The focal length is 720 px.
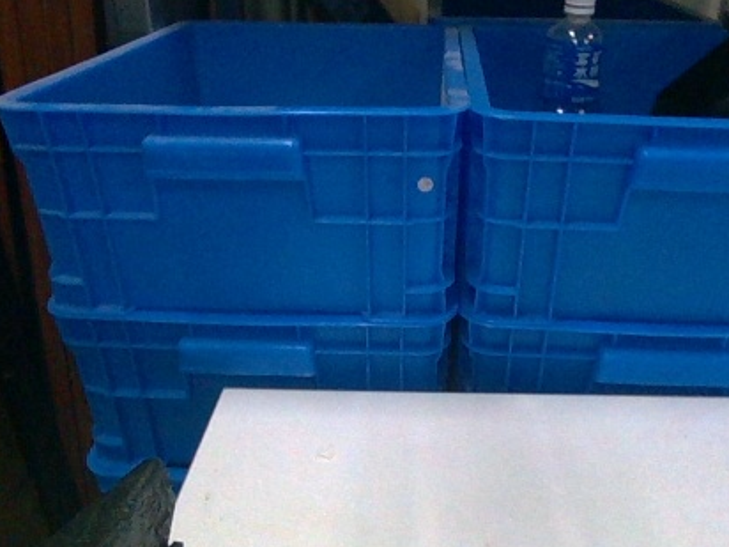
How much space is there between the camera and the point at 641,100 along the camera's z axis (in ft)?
2.755

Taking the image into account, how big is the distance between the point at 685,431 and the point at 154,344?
398 mm

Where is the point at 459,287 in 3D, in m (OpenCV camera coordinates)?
(0.073, 0.011, 0.547)

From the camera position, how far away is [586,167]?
0.471 meters

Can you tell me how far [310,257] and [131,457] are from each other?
10.01 inches

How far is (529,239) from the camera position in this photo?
0.504m

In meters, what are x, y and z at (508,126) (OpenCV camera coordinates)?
(0.093, -0.094, 0.464)

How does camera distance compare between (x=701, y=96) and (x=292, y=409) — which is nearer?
(x=292, y=409)

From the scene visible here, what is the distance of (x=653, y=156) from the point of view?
0.449 m

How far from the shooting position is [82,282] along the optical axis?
53.8 cm

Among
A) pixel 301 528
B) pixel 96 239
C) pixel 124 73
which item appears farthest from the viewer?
pixel 124 73

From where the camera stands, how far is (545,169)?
476 millimetres

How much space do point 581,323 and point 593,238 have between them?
0.069m

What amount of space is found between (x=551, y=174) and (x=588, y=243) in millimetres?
59

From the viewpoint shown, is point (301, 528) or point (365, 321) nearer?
point (301, 528)

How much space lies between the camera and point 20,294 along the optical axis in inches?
38.59

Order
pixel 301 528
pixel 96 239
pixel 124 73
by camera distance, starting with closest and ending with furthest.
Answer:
pixel 301 528, pixel 96 239, pixel 124 73

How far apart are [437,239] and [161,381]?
0.248 meters

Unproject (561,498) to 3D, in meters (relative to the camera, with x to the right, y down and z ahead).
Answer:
(0.125, 0.143, 0.438)

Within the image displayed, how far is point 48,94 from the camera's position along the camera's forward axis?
53.3 centimetres

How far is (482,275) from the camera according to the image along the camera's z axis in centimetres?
52.3

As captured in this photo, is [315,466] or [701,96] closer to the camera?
[315,466]

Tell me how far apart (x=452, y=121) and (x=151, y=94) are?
382 millimetres
